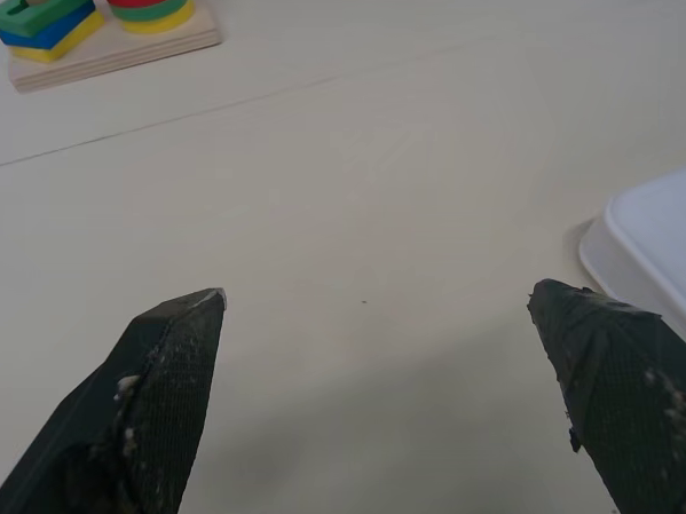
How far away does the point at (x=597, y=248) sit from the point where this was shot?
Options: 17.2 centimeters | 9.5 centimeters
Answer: 17.2 centimeters
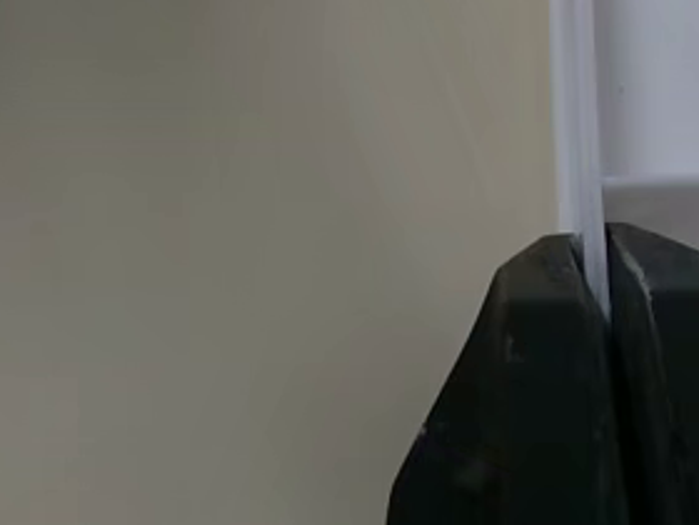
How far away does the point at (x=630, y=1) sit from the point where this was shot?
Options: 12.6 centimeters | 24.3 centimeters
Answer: 12.6 centimeters
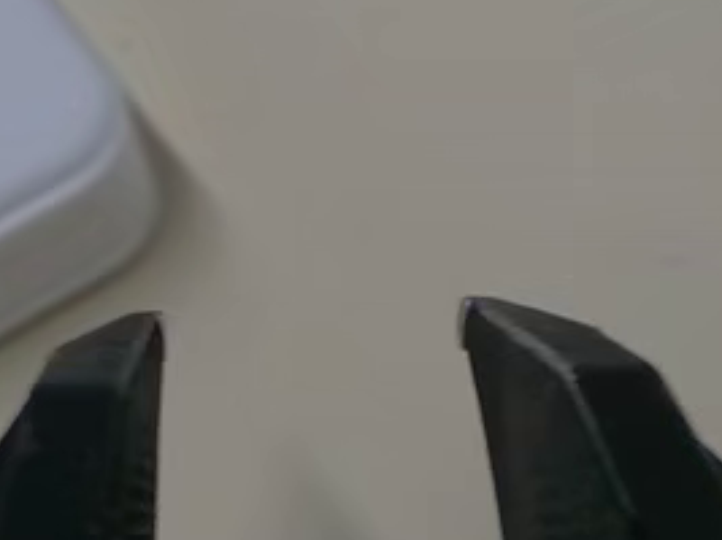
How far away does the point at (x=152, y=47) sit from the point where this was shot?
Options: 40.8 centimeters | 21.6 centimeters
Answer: 21.6 centimeters
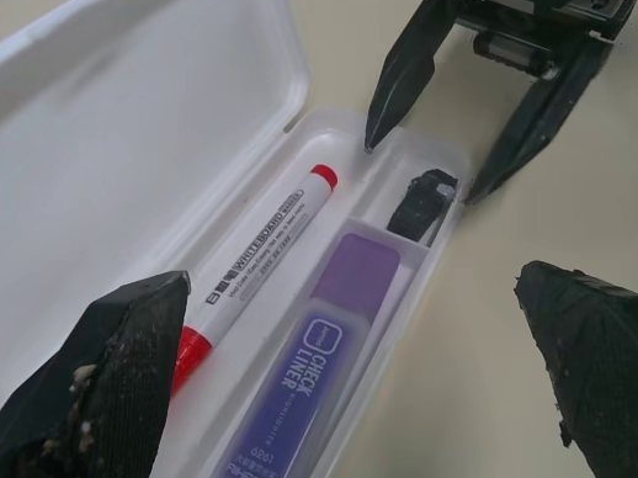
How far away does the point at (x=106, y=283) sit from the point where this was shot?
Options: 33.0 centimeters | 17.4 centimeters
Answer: 17.4 centimeters
